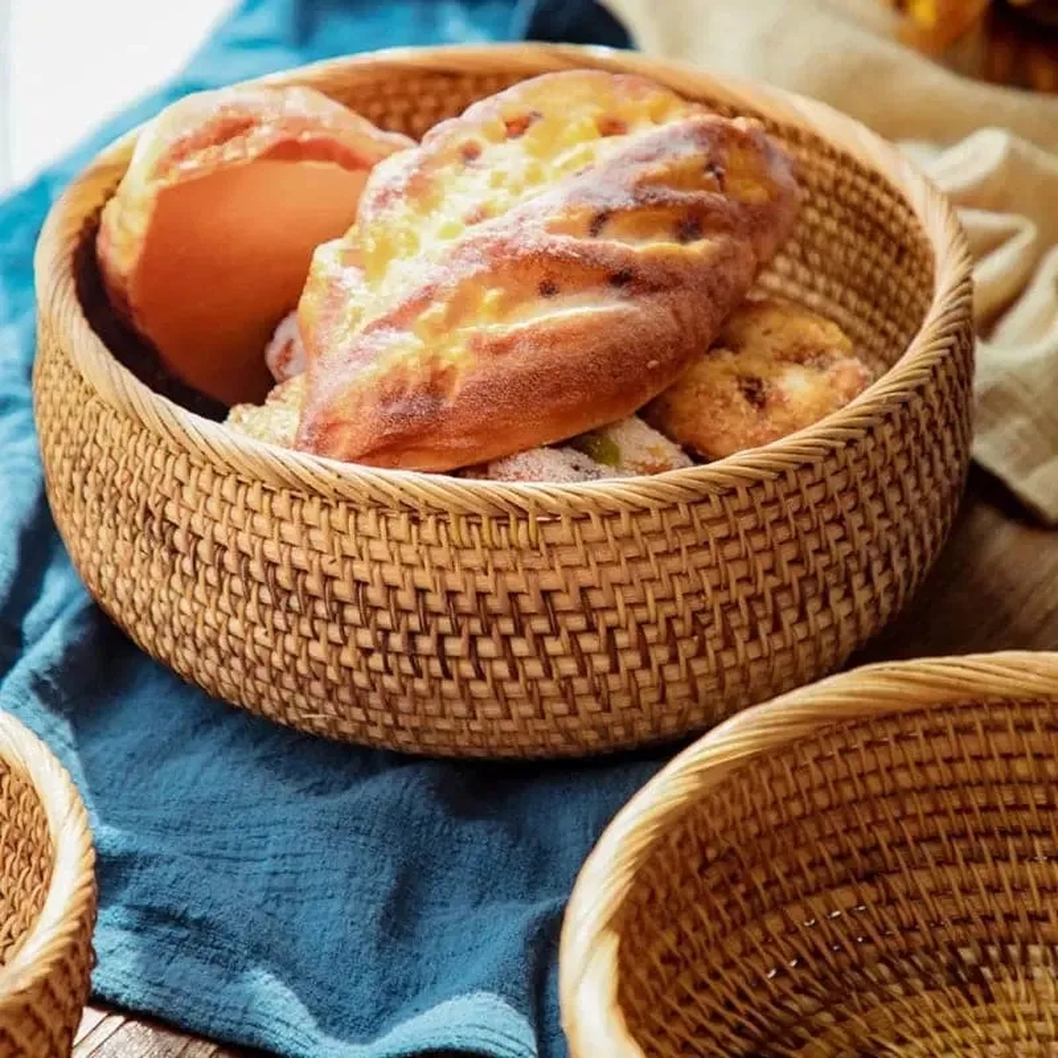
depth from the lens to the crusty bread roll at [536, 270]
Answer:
Roughly 25.6 inches.
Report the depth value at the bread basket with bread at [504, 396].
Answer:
Roughly 25.1 inches.
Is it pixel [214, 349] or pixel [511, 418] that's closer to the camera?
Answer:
Pixel [511, 418].
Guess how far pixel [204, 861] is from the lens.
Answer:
Roughly 25.4 inches.
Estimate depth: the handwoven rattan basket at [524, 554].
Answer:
Roughly 24.6 inches.
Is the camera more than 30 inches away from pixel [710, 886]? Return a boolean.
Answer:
False
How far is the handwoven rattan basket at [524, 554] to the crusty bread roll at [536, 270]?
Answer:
Roughly 3.1 inches.
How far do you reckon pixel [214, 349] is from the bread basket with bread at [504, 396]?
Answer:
Roughly 5.3 inches.
